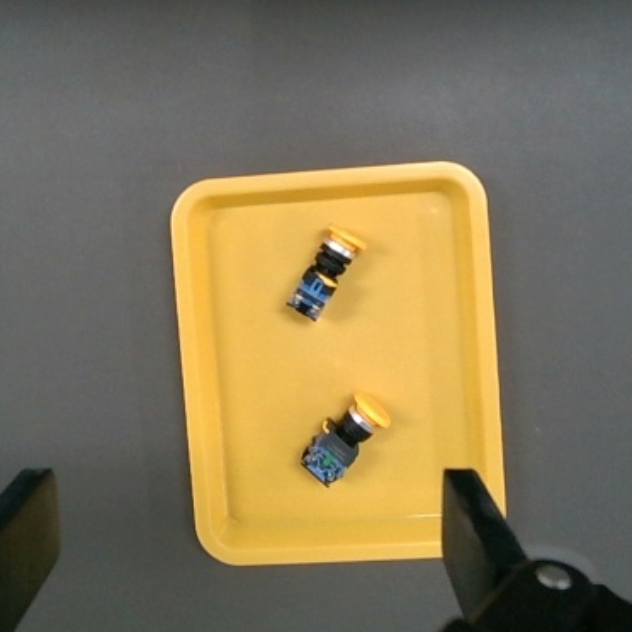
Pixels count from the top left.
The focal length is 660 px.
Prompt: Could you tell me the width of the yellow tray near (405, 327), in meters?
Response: 0.263 meters

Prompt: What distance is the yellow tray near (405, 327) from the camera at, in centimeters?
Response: 57.9 centimeters

